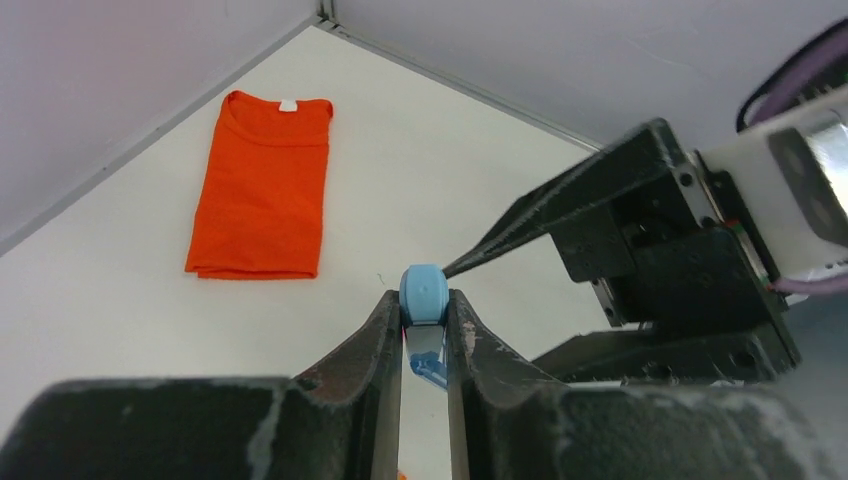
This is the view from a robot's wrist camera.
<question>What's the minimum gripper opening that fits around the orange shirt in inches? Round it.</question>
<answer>6 inches</answer>
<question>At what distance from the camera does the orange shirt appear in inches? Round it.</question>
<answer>22 inches</answer>
